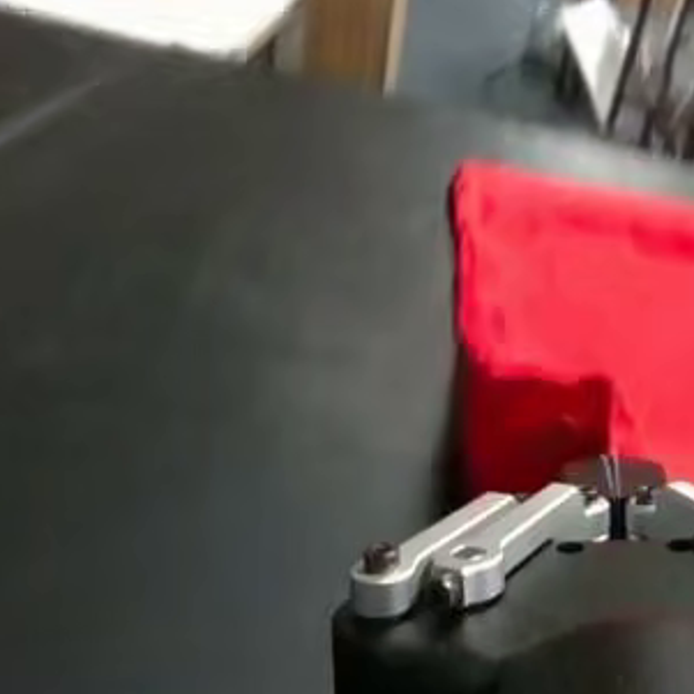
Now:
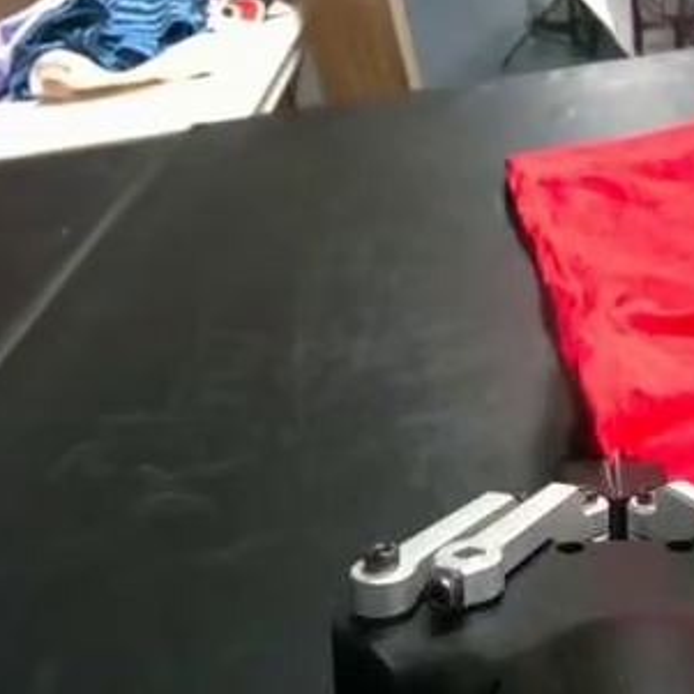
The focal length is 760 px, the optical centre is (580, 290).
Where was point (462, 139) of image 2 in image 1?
[413, 154]
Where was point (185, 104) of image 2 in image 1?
[169, 14]
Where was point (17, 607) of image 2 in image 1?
out of view
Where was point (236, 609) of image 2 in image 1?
[80, 475]
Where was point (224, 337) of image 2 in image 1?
[142, 248]
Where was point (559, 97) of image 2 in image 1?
[510, 151]
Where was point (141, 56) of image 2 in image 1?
out of view
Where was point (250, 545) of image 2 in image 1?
[108, 429]
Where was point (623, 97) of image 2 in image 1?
[563, 173]
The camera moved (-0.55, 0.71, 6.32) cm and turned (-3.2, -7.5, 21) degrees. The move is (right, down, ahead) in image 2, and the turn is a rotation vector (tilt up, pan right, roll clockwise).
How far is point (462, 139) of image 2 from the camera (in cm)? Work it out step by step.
Match in image 1: (413, 154)
Lens distortion: small
With the camera's turn undone = (413, 154) rotated by (3.2, 7.5, -21) degrees = (467, 165)
Disparity in y = 165 - 139 = 26 px
Pixels from centre = 165 - 290 = -125 px
Depth = (focal length * move down - pixels from centre * move ahead) / disparity = (760 * 0.71 - (-125) * 6.32) / 26 = (539.6 - (-790)) / 26 = 1329.6 / 26 = 51.1 cm
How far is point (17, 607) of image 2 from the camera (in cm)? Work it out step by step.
Match in image 1: out of view, so can't triangulate
Depth by eye: about 23.2 cm
